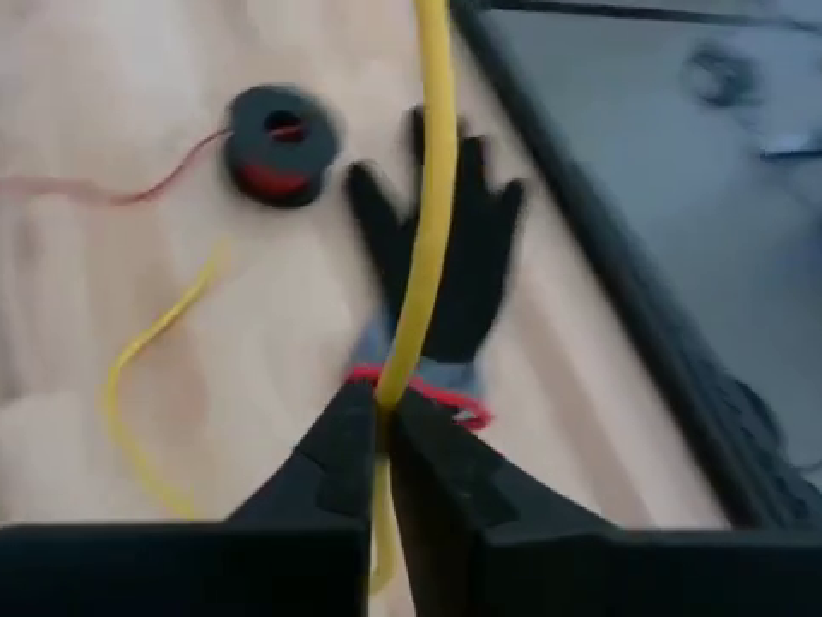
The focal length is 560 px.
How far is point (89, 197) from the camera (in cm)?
29.8
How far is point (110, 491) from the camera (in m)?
0.238
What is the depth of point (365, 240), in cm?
33.4
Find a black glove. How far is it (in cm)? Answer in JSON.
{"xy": [485, 211], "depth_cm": 35.4}
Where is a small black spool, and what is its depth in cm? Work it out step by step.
Location: (283, 139)
Endpoints: (272, 205), (290, 86)
Apparent size = √((290 - 272)² + (205 - 86)²) = 120 px
Physical size ≈ 7.1 cm
Depth = focal length × physical size / apparent size = 560 × 7.1 / 120 = 33.1 cm
